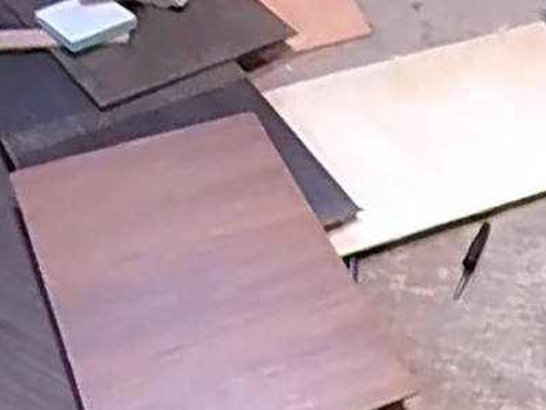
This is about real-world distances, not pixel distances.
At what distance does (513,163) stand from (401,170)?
0.265 ft

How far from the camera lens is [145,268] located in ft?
2.015

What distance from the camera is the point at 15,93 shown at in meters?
0.730

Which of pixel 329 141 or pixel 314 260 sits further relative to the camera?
pixel 329 141

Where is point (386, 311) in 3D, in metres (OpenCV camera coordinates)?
(0.072, 0.068, 0.614)

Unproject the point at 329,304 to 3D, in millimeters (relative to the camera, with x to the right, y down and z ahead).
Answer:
(36, 63, 609)

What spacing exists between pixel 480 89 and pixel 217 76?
20.0 centimetres

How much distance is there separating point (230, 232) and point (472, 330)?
0.167m

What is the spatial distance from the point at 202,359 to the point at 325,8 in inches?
14.18

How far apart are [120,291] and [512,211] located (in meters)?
0.270

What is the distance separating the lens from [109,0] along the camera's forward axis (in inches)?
30.45

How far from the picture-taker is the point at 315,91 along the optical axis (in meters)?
0.737

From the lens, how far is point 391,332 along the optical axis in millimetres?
601

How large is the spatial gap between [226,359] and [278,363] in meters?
0.031

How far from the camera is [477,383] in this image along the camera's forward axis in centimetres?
57.8

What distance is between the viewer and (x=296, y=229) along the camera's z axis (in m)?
0.638

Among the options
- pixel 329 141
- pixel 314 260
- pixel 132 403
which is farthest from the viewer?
pixel 329 141

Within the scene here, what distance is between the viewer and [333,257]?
630mm

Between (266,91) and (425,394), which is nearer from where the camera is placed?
(425,394)

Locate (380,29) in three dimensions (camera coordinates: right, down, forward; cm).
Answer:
(8.9, -14.4, 80.1)

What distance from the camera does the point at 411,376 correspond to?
57.9 centimetres

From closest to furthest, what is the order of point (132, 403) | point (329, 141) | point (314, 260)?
point (132, 403), point (314, 260), point (329, 141)

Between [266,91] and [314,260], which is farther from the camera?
[266,91]
